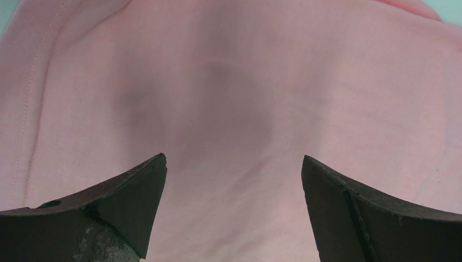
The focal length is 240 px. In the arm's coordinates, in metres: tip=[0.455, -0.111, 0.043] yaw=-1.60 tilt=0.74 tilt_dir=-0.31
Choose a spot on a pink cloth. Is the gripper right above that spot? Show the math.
Pink cloth: at (235, 84)
Going straight down, the gripper lands at: (224, 150)
Gap right in the picture ≈ 0.007 m
Gap up in the picture ≈ 0.048 m
Picture right, in the arm's axes = (cos(yaw), sin(yaw)) = (cos(-1.60), sin(-1.60)) = (-0.029, -1.000)
Picture up, in the arm's axes = (-sin(yaw), cos(yaw)) = (1.000, -0.029)
Move = gap right * picture right + gap up * picture up = 0.007 * (-0.029, -1.000) + 0.048 * (1.000, -0.029) = (0.048, -0.008) m
New position = tip + move = (0.455, -0.111) + (0.048, -0.008) = (0.503, -0.119) m
Length of the move = sqrt(0.048^2 + (-0.008)^2) = 0.049 m
Lined up (within 0.02 m)? 0.049 >= 0.02, so no
